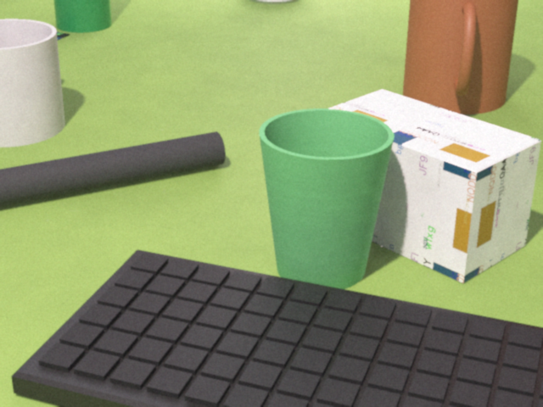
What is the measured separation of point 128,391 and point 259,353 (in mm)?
66

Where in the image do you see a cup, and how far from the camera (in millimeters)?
(324, 191), 498 millimeters

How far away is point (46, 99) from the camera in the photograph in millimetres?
722

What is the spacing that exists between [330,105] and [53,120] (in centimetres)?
23.6

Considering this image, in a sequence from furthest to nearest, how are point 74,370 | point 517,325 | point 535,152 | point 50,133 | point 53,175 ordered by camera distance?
point 50,133
point 53,175
point 535,152
point 517,325
point 74,370

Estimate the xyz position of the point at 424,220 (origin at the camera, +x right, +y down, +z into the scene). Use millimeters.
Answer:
(90, 10, 552)

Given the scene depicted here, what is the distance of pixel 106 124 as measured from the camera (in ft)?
2.508

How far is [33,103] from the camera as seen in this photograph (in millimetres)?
714

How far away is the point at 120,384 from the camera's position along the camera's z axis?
435 millimetres

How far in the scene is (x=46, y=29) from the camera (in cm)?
74.7

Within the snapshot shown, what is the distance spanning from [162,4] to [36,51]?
426 millimetres

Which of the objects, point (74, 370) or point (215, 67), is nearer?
point (74, 370)

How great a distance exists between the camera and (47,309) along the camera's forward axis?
20.38 inches

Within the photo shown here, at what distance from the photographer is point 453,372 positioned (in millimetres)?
447

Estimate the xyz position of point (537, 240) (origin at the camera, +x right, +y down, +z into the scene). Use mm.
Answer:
(169, 23, 595)

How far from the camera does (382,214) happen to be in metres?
0.576

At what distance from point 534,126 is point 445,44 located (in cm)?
10.0

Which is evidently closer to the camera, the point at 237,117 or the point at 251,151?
the point at 251,151
